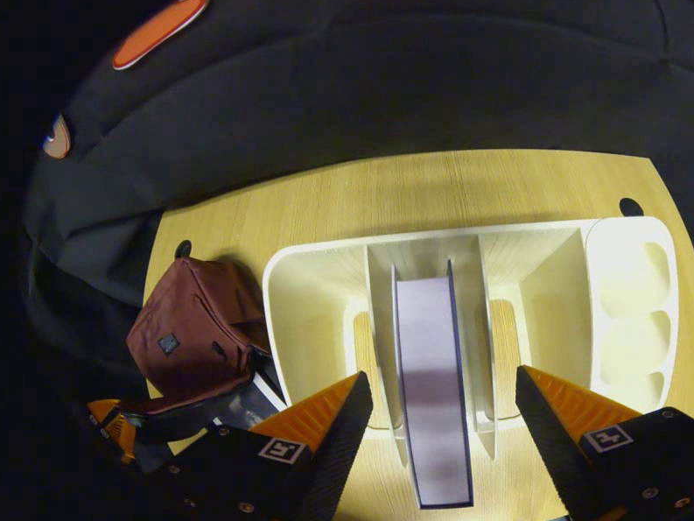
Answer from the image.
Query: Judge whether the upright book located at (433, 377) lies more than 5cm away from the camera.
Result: yes
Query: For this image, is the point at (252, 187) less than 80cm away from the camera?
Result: yes
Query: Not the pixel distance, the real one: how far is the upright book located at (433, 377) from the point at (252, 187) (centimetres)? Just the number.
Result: 54.7
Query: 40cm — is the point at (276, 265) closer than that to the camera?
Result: yes
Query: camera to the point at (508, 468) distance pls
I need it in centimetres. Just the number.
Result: 23.4
